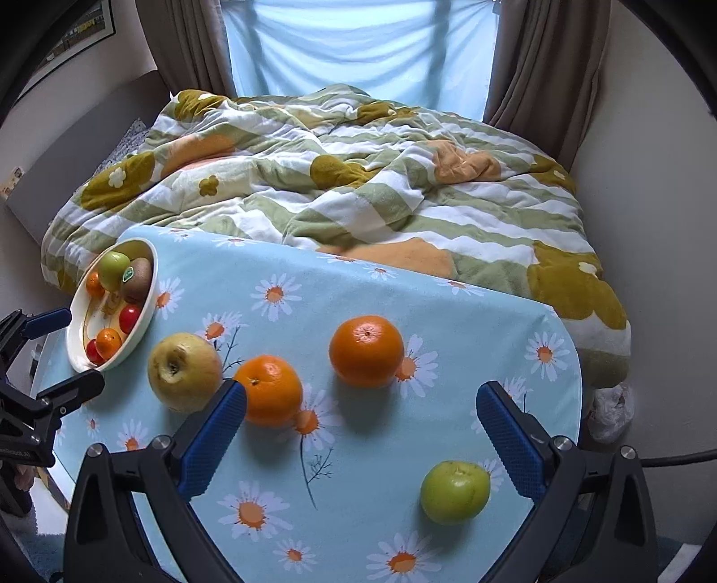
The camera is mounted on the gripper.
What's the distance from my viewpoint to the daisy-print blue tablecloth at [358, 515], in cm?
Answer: I'd say 17.7 centimetres.
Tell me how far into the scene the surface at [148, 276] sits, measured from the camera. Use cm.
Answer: 25.8 centimetres from the camera.
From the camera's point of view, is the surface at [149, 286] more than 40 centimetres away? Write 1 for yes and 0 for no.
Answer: 0
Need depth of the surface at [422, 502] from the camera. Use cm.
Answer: It's 16.2 centimetres away.
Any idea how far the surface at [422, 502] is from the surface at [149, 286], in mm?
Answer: Roughly 357 millimetres.
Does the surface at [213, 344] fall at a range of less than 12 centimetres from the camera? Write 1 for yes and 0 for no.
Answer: 0
